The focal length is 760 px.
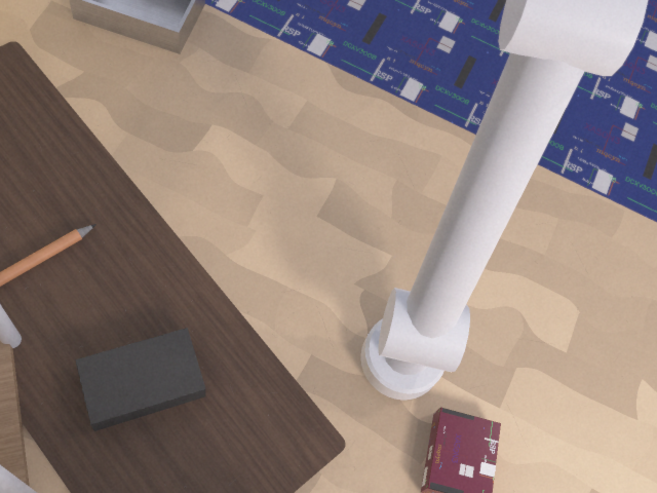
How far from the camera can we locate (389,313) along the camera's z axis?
79.5 cm

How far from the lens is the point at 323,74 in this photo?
106.6cm

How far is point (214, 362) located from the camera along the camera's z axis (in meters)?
0.864

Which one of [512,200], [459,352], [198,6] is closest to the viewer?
[512,200]

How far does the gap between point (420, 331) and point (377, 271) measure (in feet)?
0.627

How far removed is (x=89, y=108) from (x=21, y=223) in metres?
0.182

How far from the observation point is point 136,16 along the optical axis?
3.308 ft

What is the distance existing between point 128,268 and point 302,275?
0.205m

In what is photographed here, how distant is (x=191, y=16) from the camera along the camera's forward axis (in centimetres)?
104.2

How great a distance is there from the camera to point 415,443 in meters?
0.858

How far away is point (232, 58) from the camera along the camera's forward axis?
105.6 centimetres

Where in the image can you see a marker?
(37, 258)

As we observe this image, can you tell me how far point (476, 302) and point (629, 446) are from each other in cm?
24.2

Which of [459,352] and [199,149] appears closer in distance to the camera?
[459,352]

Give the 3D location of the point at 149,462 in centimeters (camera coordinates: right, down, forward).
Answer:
(-18.9, 22.8, 80.7)

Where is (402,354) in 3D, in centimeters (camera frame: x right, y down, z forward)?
(7.6, 11.1, 78.0)

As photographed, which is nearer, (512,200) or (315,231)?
(512,200)

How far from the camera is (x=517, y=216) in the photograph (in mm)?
1010

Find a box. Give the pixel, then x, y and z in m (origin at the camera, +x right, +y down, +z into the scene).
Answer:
(461, 454), at (0.144, 0.226, 0.829)
